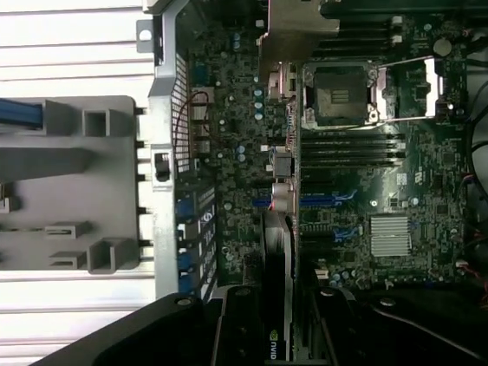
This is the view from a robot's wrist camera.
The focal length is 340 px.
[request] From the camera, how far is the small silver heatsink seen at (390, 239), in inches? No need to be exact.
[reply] 15in
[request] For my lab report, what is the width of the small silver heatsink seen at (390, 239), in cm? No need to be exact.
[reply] 4cm
